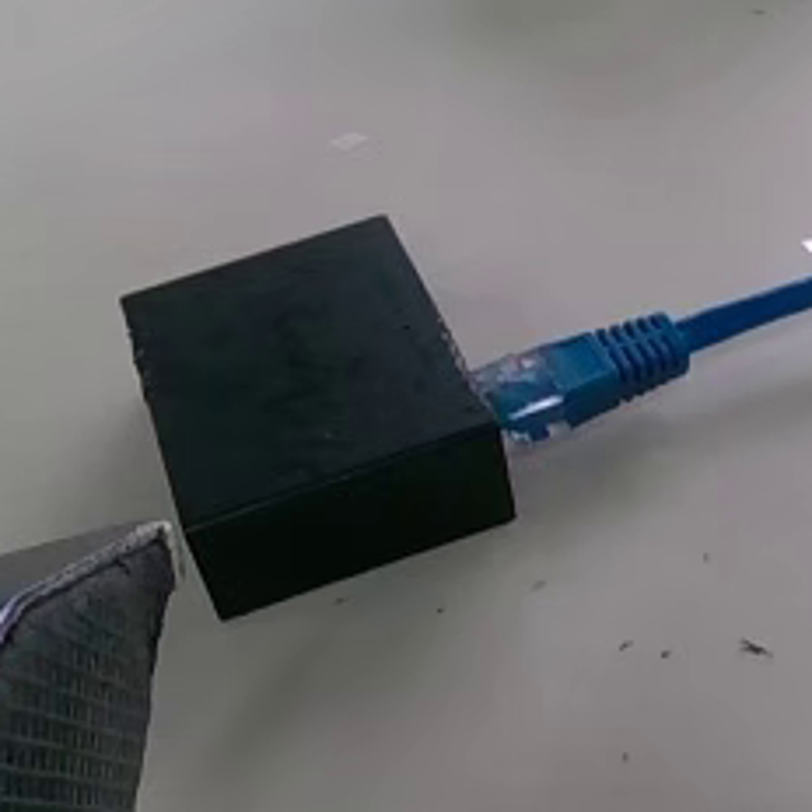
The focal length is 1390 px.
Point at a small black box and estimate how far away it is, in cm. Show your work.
Pixel: (327, 428)
Endpoints: (165, 461), (461, 363)
Span in the image = √((461 - 165)² + (461 - 363)²) = 312 px
Real span ≈ 4.1 cm
Depth = focal length × real span / span in the image = 1390 × 4.1 / 312 = 18.3 cm
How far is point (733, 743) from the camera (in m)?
0.154
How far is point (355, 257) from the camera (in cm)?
20.4
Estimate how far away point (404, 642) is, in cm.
17.4
